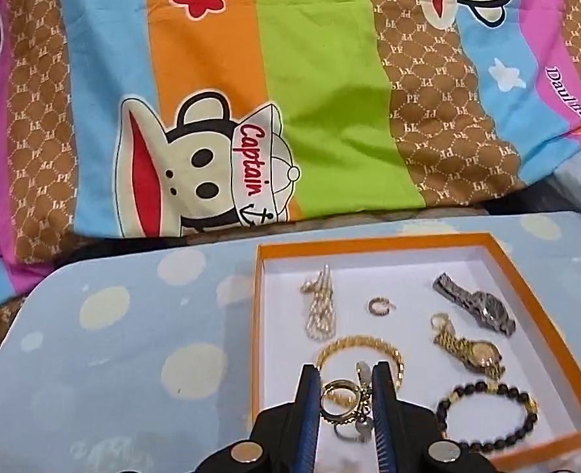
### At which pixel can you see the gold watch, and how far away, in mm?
column 474, row 348, 246 mm

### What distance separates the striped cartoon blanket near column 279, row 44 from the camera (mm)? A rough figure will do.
The striped cartoon blanket near column 279, row 44 sits about 449 mm away.

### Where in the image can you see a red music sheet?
There isn't a red music sheet in this view.

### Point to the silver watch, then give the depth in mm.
column 477, row 303, 281 mm

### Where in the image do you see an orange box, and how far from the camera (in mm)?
column 552, row 354, 230 mm

